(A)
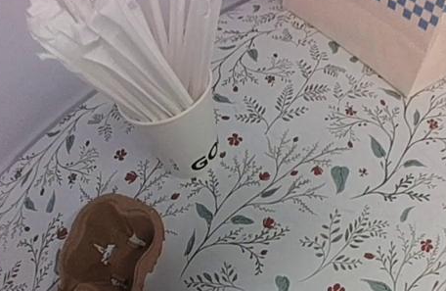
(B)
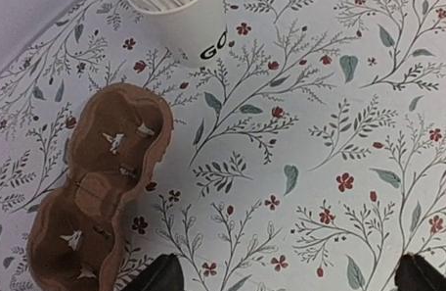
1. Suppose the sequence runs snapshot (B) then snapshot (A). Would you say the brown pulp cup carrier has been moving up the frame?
no
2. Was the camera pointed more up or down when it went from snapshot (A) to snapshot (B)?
down
